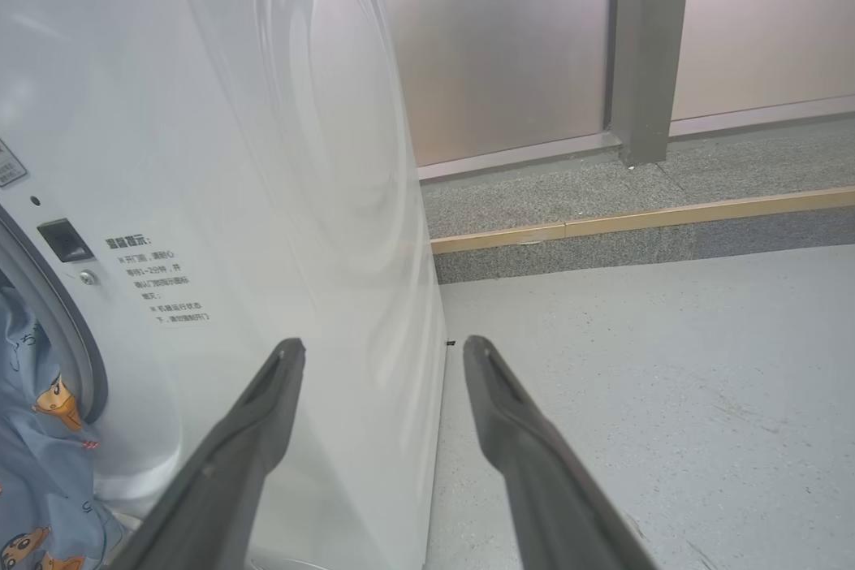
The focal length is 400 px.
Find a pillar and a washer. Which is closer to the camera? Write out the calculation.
Pillar: pixel (638, 80), depth ≈ 84.8 cm
Washer: pixel (257, 202), depth ≈ 19.8 cm
Compare the depths: 19.8 < 84.8
Answer: washer
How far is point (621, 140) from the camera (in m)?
0.968
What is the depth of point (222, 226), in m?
0.174
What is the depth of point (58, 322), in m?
0.248
